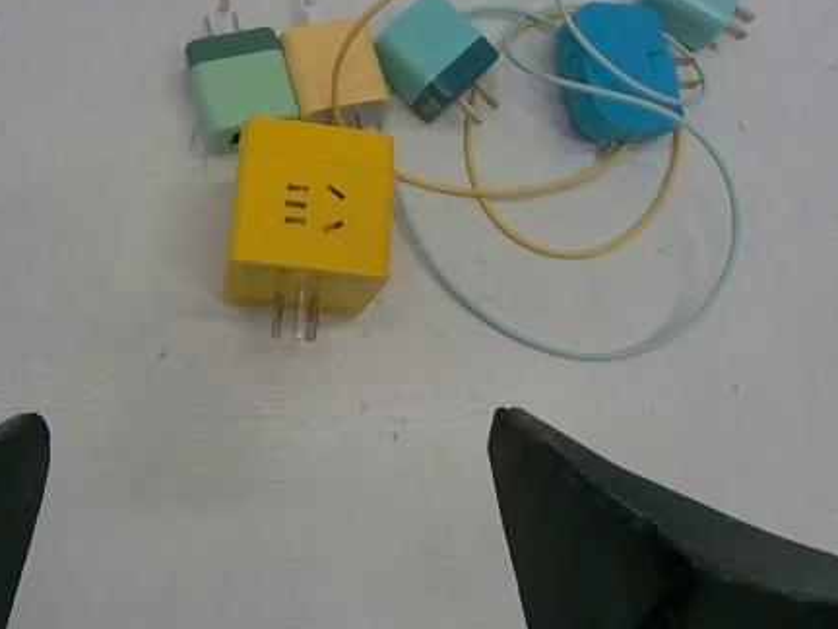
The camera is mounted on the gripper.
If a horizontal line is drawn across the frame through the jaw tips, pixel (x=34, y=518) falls below it.
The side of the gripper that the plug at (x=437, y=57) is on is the right.
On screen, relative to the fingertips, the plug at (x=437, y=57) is higher.
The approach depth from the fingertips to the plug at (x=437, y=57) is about 8.7 inches.
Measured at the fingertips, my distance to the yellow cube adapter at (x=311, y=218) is 5.3 inches.
